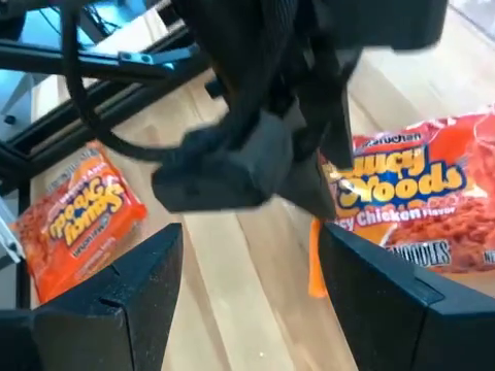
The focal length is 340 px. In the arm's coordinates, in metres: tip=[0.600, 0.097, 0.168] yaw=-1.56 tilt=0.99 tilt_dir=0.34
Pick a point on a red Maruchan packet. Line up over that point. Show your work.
Red Maruchan packet: at (438, 192)
Spot straight below the gripper: (341, 319)
Error right in the picture ≈ 0.075 m
Error up in the picture ≈ 0.061 m
Picture right, in the arm's axes = (cos(yaw), sin(yaw)) = (cos(-1.56), sin(-1.56)) = (0.011, -1.000)
Picture up, in the arm's axes = (-sin(yaw), cos(yaw)) = (1.000, 0.011)
Move = error right × picture right + error up × picture up = 0.075 × (0.011, -1.000) + 0.061 × (1.000, 0.011) = (0.062, -0.074) m
Target = tip + move = (0.600, 0.097) + (0.062, -0.074) = (0.662, 0.023) m
Distance to move = √(0.062² + (-0.074)²) = 0.097 m
Lined up before moving (within 0.02 m)? 0.097 ≥ 0.02, so no
